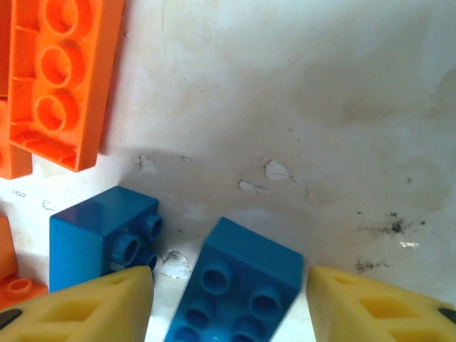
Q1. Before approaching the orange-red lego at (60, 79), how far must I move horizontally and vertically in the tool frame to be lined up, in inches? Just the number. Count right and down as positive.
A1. -2.3, -2.4

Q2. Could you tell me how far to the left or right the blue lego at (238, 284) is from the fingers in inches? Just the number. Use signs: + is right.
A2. 0.1

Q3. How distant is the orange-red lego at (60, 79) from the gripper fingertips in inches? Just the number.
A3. 3.5

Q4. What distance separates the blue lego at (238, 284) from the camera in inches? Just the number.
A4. 3.3

